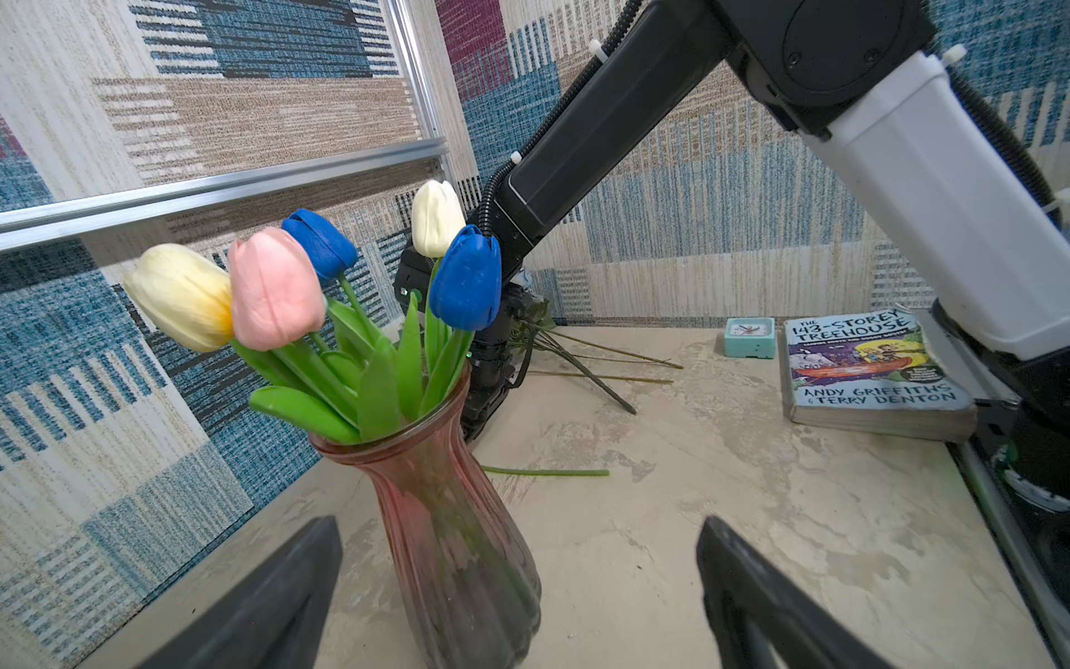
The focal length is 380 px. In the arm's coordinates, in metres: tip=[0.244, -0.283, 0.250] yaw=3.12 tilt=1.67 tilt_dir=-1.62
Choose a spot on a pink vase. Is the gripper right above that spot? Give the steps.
Pink vase: at (458, 549)
Spot straight below the gripper: below the picture
Error right in the picture ≈ -0.066 m
Error up in the picture ≈ 0.107 m
Picture right, in the arm's axes = (cos(yaw), sin(yaw)) = (cos(3.12), sin(3.12)) = (-1.000, 0.022)
Picture up, in the arm's axes = (-sin(yaw), cos(yaw)) = (-0.022, -1.000)
Move = error right × picture right + error up × picture up = -0.066 × (-1.000, 0.022) + 0.107 × (-0.022, -1.000) = (0.064, -0.108) m
Goal = tip + move = (0.244, -0.283) + (0.064, -0.108) = (0.308, -0.391) m
Length of the move = √(0.064² + (-0.108)²) = 0.126 m
Lined up (within 0.02 m)? 0.126 ≥ 0.02, so no
